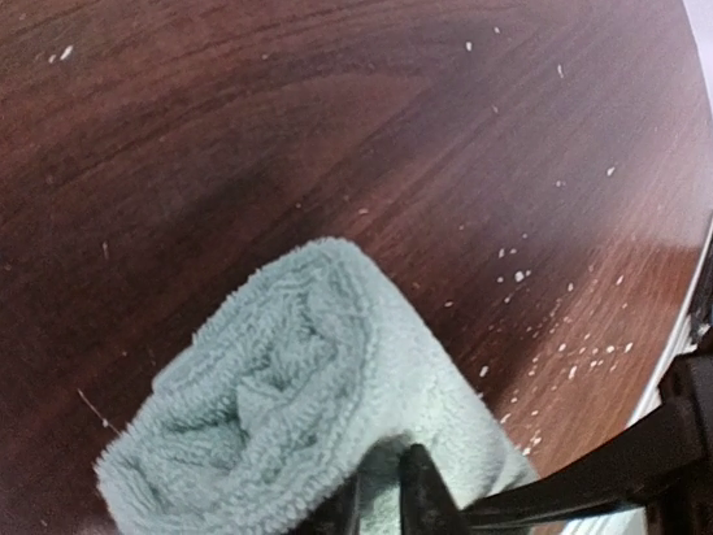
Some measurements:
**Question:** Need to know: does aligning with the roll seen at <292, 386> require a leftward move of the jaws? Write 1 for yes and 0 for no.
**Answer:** 1

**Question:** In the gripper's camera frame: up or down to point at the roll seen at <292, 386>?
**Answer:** up

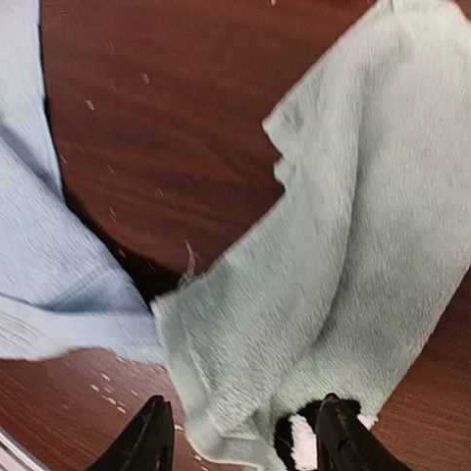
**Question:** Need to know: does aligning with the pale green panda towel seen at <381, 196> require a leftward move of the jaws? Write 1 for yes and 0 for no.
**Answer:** 0

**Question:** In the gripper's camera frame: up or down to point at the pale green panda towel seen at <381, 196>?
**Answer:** up

